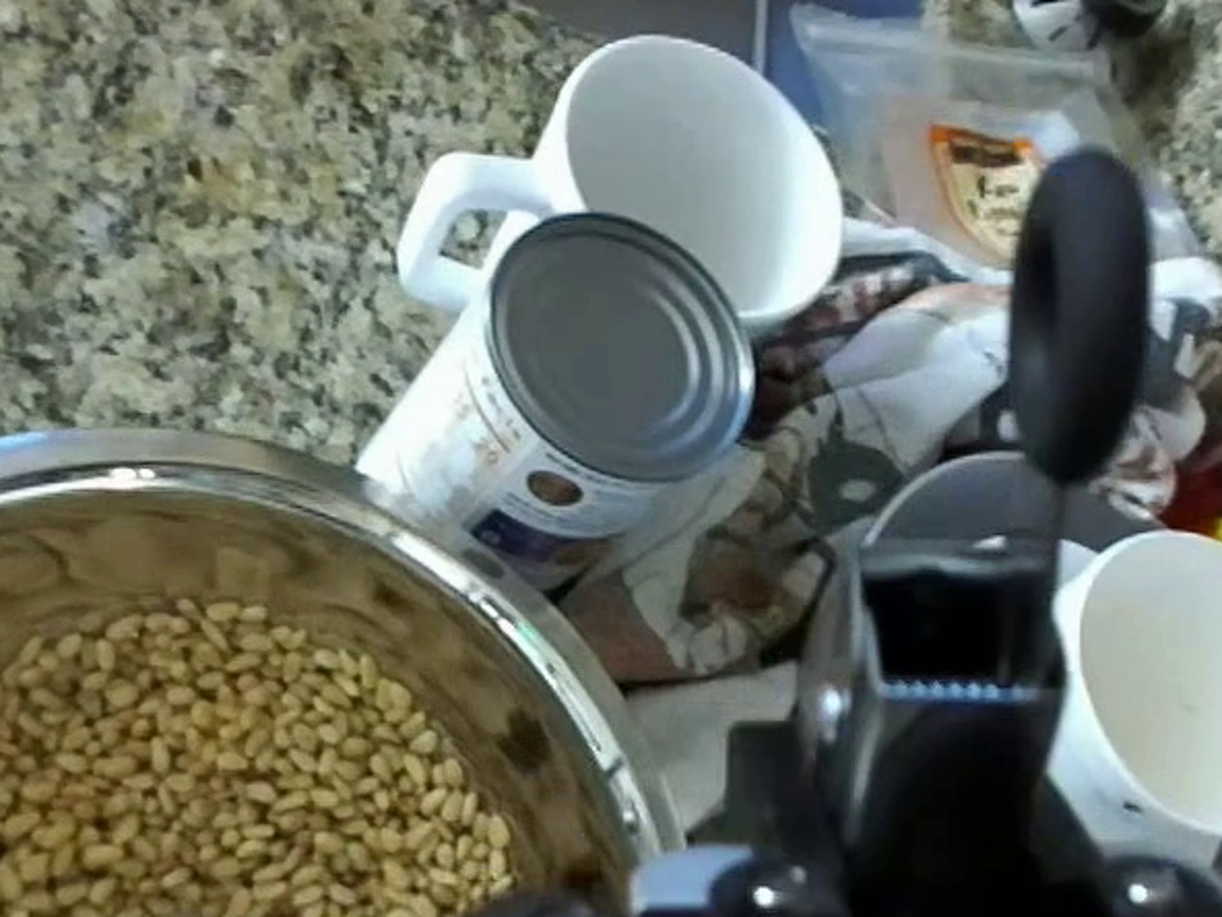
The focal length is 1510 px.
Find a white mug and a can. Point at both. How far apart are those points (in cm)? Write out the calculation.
White mug: at (680, 151), depth ≈ 45.1 cm
Can: at (570, 409), depth ≈ 36.8 cm
Offset across the image ≈ 9.6 cm
Depth offset = 45.1 - 36.8 = 8.3 cm
Straight-line distance = √(offset across the image² + depth offset²) = √(9.6² + 8.3²) = 12.7 cm
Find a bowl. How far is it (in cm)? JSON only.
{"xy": [56, 527], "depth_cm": 36.1}
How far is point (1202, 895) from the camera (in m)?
0.127
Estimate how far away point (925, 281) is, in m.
0.523
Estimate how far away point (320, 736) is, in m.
0.404
